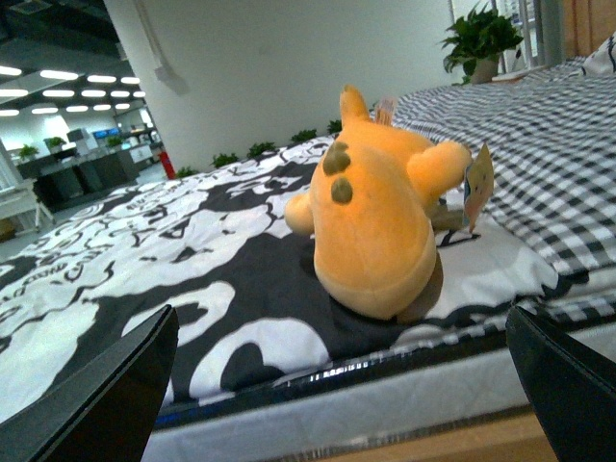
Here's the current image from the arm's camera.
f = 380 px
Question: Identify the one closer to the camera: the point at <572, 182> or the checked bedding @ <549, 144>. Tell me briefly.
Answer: Looks like the point at <572, 182>.

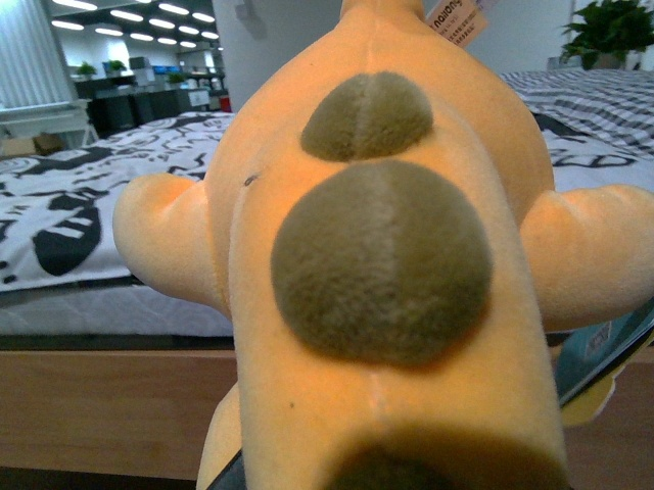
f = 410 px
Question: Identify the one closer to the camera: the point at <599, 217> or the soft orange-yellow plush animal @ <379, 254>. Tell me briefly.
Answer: Looks like the soft orange-yellow plush animal @ <379, 254>.

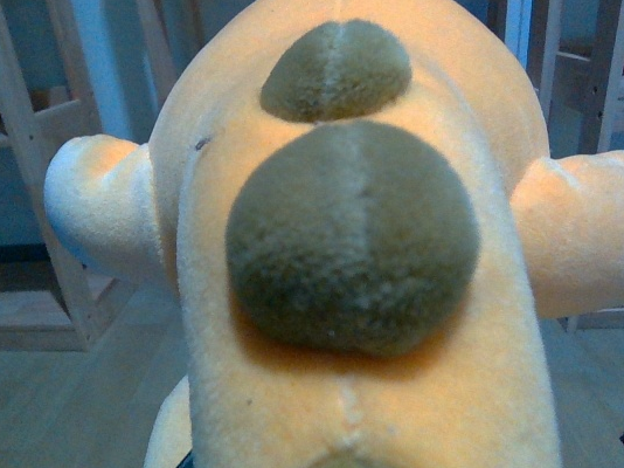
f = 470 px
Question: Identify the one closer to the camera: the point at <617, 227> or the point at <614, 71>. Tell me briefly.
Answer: Looks like the point at <617, 227>.

